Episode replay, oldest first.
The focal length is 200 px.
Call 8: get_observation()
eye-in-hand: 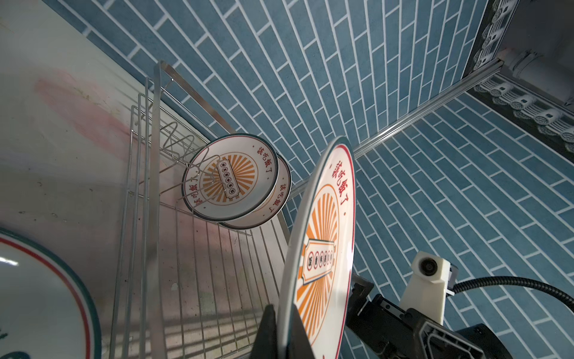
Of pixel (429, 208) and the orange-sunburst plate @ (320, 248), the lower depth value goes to the orange-sunburst plate @ (320, 248).
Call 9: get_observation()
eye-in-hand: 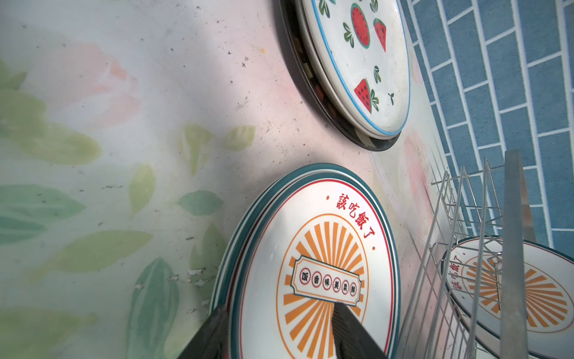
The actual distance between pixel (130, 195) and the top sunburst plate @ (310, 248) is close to 0.124 m.
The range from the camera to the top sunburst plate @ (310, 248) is 0.161 m.
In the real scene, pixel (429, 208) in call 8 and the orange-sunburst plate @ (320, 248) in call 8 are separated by 0.747 m, point to point.
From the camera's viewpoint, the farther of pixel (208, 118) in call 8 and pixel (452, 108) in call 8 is pixel (452, 108) in call 8.
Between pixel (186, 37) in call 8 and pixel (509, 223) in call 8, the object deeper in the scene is pixel (509, 223) in call 8.
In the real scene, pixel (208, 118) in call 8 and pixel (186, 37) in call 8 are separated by 0.183 m, point to point.
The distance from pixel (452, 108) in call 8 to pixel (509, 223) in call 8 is 0.428 m.
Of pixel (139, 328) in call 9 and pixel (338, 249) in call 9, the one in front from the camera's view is pixel (139, 328) in call 9.
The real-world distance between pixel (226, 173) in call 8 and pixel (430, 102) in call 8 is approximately 0.866 m.
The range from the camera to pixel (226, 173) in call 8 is 0.386 m.
